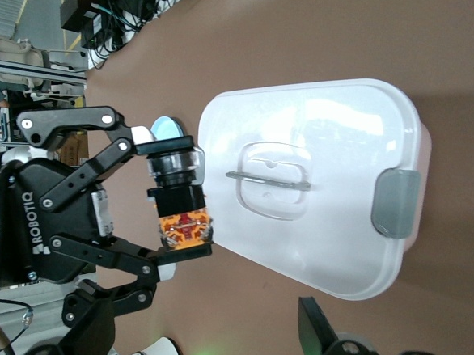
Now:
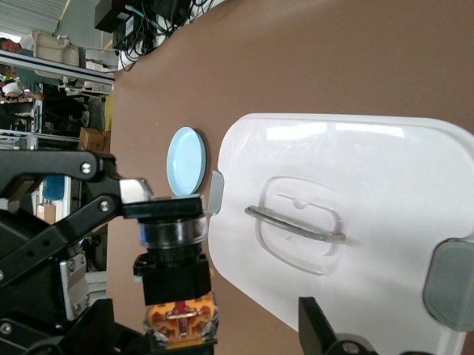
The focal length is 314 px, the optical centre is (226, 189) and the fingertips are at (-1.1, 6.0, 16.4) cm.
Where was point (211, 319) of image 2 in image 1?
[207, 226]
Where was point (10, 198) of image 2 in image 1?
[47, 149]
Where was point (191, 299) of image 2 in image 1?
[191, 211]
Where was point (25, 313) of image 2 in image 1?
[69, 233]
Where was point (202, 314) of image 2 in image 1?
[201, 223]
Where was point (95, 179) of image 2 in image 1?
[113, 127]
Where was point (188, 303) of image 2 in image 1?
[189, 215]
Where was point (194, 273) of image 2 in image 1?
[192, 191]
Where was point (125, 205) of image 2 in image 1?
[137, 146]
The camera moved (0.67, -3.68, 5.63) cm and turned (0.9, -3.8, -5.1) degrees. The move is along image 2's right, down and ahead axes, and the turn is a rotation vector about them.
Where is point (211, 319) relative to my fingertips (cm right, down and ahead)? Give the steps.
Match in image 1: (207, 226)
Lens distortion: small
Without the rotation = (207, 226) rotated by (-0.9, 3.8, 5.1) degrees = (224, 230)
Disparity in y = 230 - 319 = -89 px
Pixels from centre = 230 - 189 = 41 px
Depth = (focal length * move down - pixels from centre * move ahead) / disparity = (314 * (-3.68) - 41 * 5.63) / (-89) = (-1155.52 - 230.83) / (-89) = -1386.35 / (-89) = 15.6 cm
Right of the camera = (x - centre x) * depth / focal length = (211 - 226) * 15.6 / 314 = -0.7 cm
Down from the camera = (y - centre y) * depth / focal length = (319 - 189) * 15.6 / 314 = 6.5 cm
Offset = (right, down, depth) - fingertips = (-0.7, 6.5, 15.6) - (-1.1, 6.0, 16.4) = (0.4, 0.5, -0.8) cm
Between the fingers? yes
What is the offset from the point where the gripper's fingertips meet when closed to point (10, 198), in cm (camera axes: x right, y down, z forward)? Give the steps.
Match in image 1: (47, 149)
Lens distortion: small
Without the rotation = (47, 149) rotated by (-0.9, 3.8, 5.1) degrees = (78, 141)
Disparity in x = 78 - 10 = 68 px
Pixels from centre = 78 - 226 = -148 px
Depth = (focal length * move right - pixels from centre * move ahead) / disparity = (314 * 0.67 - (-148) * 5.63) / 68 = (210.38 - (-833.24)) / 68 = 1043.62 / 68 = 15.3 cm
Right of the camera ~ -10.7 cm
Down from the camera ~ 0.4 cm
Offset = (right, down, depth) - fingertips = (-10.7, 0.4, 15.3) - (-1.1, 6.0, 16.4) = (-9.6, -5.6, -1.1) cm
Between the fingers? no
